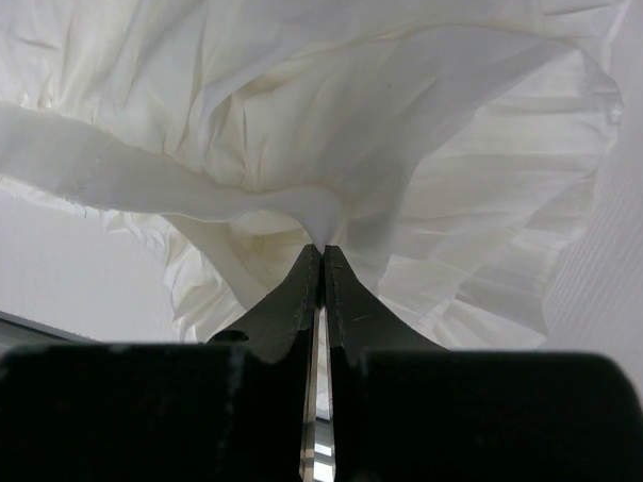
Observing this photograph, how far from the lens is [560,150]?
22.7 cm

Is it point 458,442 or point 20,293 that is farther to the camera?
point 20,293

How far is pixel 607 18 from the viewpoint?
205mm

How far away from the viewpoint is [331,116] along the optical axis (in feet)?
0.764

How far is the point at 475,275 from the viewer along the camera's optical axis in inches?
10.12

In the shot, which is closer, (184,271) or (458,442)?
(458,442)

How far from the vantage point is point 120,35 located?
23.4 cm

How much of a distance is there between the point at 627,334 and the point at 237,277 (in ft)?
0.799

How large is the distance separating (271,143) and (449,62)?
104 mm

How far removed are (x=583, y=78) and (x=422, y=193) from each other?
0.326 ft

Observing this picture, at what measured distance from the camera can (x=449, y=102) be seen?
0.221 meters

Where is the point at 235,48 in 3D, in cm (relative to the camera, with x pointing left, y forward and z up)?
(4.6, 22.6, 10.4)

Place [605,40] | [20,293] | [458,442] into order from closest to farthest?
[458,442] < [605,40] < [20,293]

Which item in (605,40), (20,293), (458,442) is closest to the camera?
(458,442)

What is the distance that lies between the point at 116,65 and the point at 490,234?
238mm

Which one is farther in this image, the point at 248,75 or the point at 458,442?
the point at 248,75

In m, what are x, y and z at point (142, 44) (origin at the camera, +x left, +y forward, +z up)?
(0.100, 0.232, 0.110)

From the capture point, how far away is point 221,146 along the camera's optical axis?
9.46 inches

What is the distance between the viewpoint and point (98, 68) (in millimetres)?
241

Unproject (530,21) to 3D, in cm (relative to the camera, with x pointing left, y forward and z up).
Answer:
(-10.6, 21.0, 11.1)

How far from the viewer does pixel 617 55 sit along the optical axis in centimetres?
21.3

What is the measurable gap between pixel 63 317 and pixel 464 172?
0.977ft
